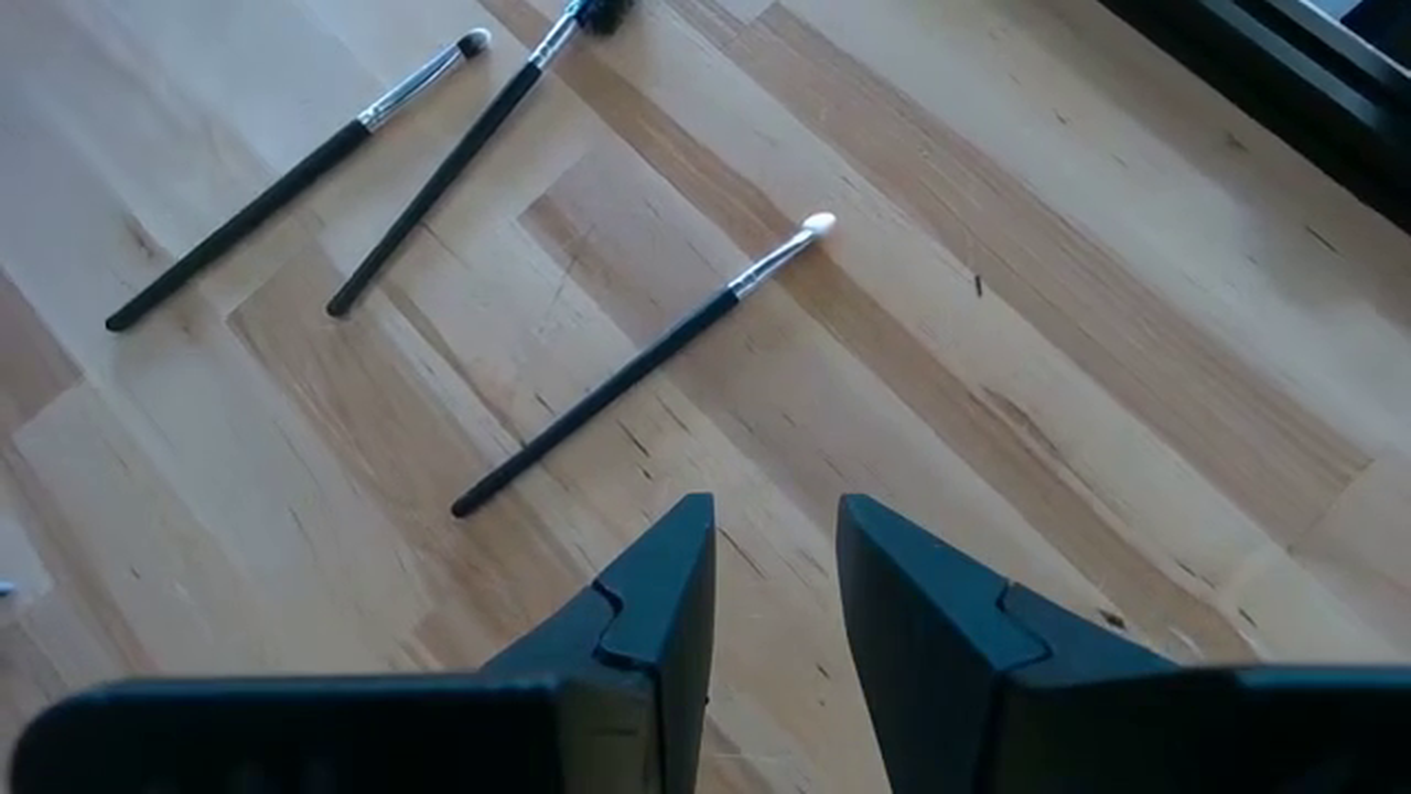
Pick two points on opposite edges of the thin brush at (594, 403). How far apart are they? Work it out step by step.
Physical span ≈ 14.6 cm
Edges: (455, 515), (831, 215)
Span in the image = √((831 − 455)² + (515 − 215)²) = 481 px
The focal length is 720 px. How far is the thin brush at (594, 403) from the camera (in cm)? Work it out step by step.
Depth = focal length × physical span / span in the image = 720 × 14.6 / 481 = 21.9 cm
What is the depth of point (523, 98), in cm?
23.7
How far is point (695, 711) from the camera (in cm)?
8.2
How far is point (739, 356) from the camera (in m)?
0.216
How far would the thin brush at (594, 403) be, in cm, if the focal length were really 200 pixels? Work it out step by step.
Depth = focal length × physical span / span in the image = 200 × 14.6 / 481 = 6.1 cm
